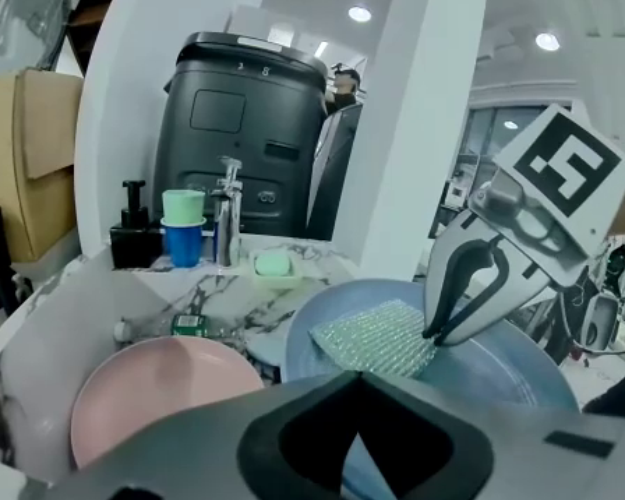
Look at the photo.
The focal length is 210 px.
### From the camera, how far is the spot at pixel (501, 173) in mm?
106

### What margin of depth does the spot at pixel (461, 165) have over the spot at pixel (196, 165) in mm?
4138

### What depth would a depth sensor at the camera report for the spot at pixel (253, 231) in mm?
755

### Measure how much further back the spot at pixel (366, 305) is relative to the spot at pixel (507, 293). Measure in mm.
110

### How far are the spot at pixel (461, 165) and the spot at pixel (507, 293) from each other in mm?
6541

